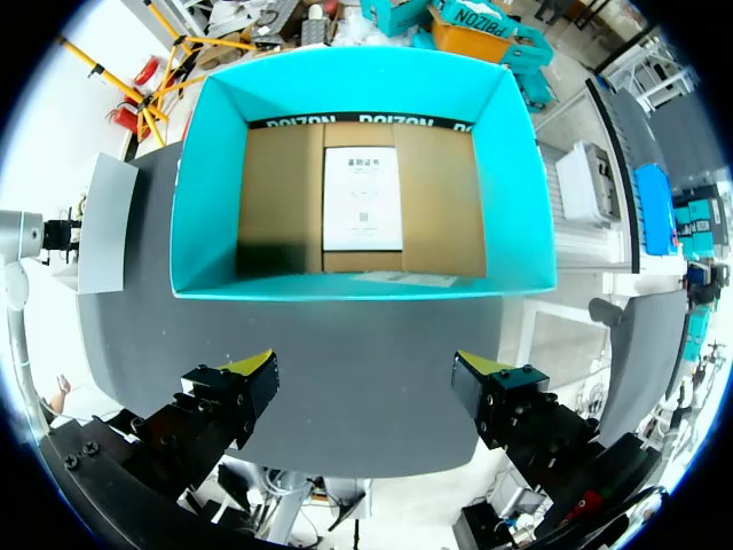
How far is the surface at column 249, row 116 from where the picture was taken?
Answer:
~29.9 cm
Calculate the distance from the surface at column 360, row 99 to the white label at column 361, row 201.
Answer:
~15.8 cm
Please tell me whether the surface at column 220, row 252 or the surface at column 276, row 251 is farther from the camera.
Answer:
the surface at column 276, row 251
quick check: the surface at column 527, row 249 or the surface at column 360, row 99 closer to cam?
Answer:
the surface at column 527, row 249
